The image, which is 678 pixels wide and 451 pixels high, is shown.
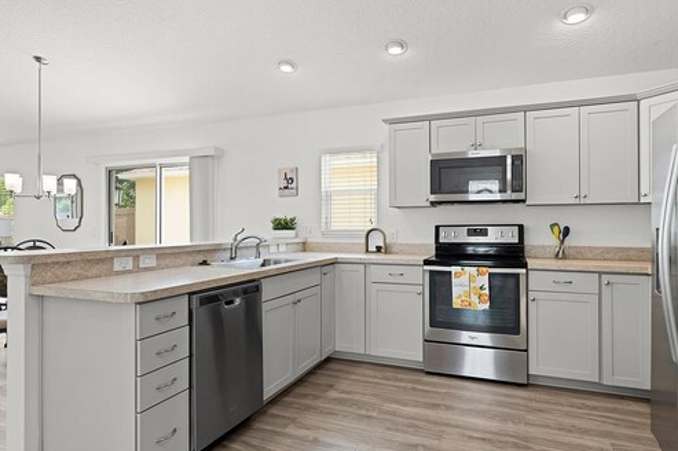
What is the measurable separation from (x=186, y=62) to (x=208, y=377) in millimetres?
3145

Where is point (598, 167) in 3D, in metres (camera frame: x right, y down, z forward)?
(2.09, -0.47, 3.32)

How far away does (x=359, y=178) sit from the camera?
177 inches

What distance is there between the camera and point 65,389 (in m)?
1.89

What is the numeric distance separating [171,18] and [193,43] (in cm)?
32

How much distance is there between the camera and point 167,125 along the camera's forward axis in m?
5.50

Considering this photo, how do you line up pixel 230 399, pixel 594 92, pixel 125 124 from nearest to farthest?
pixel 230 399
pixel 594 92
pixel 125 124

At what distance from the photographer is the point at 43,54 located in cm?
409

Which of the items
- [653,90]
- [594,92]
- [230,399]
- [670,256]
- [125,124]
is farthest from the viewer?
[125,124]

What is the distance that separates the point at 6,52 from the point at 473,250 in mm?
5039

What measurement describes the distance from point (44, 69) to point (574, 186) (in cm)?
536

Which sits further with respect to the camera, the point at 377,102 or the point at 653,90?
the point at 377,102

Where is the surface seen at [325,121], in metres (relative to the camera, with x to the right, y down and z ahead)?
(-0.16, -1.17, 4.65)

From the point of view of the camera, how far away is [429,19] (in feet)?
10.4

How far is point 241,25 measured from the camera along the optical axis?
3.42 metres

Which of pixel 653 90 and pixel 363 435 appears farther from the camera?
pixel 653 90

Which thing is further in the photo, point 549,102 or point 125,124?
point 125,124

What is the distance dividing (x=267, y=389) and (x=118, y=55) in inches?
136

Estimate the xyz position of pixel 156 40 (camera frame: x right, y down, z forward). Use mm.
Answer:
(-1648, -1664, 3706)

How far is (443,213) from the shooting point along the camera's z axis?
4075mm

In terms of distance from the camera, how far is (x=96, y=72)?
428cm

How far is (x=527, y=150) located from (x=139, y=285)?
3.15 m

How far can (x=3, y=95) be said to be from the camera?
502 cm
